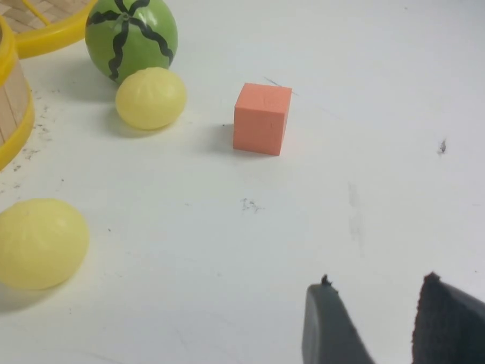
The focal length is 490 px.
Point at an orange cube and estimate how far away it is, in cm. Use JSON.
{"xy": [262, 105], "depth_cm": 32.3}
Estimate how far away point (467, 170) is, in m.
0.323
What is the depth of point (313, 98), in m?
0.393
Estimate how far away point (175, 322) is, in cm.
25.0
